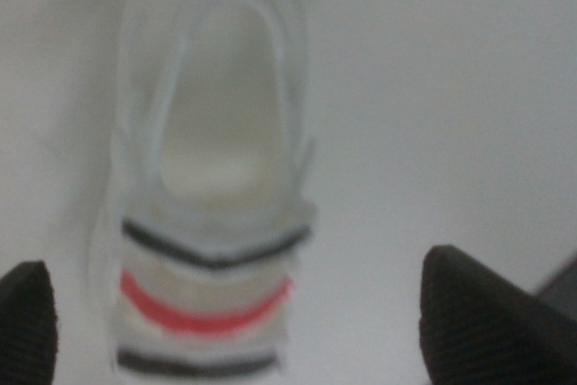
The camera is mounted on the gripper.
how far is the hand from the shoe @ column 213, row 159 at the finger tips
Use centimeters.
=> 3.8 centimeters
